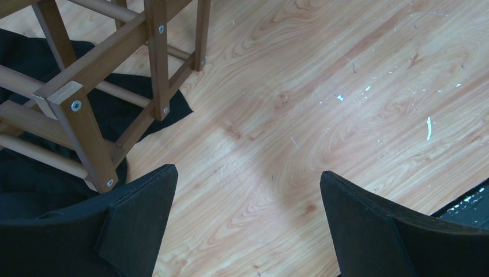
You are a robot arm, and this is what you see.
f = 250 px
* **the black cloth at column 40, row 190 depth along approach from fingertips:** 9.0 cm
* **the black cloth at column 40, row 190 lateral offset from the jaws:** 30.9 cm left
